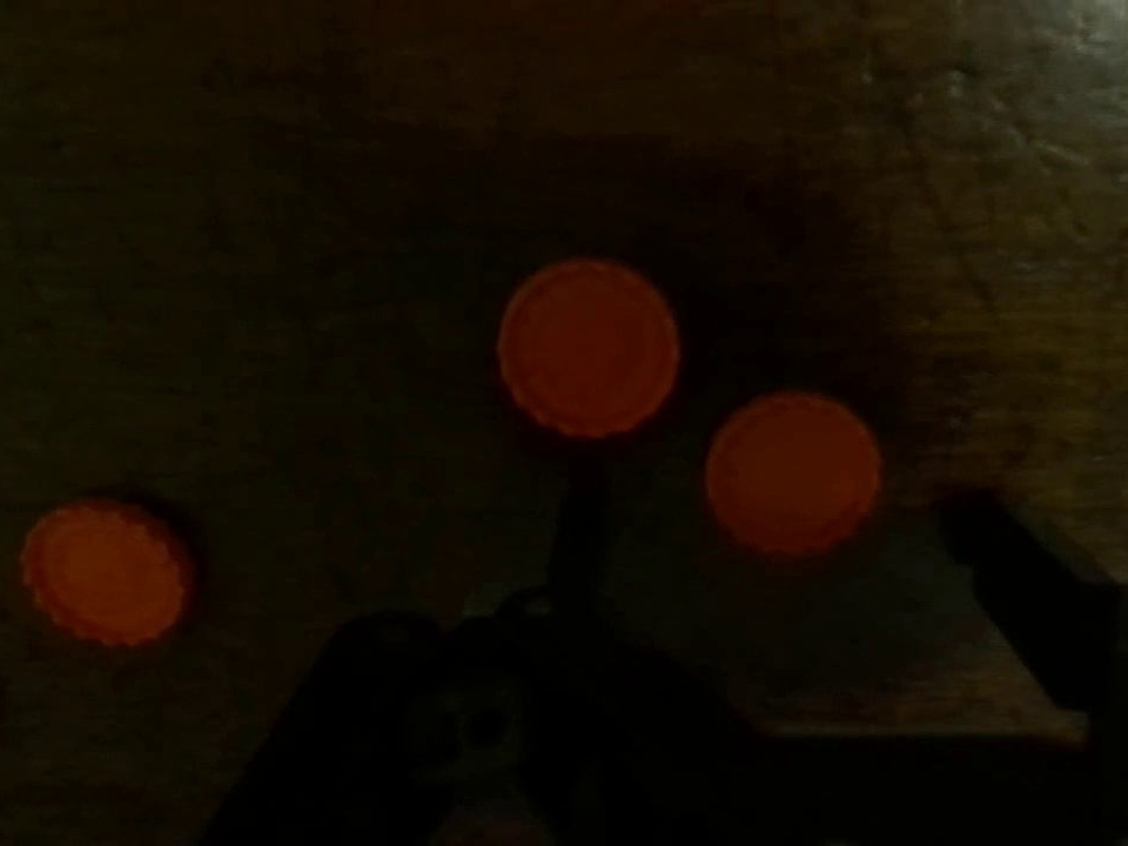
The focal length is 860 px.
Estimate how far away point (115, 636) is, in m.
0.18
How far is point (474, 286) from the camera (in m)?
0.15
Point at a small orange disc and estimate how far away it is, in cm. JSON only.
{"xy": [108, 571], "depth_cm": 17.2}
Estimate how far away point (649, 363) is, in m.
0.15
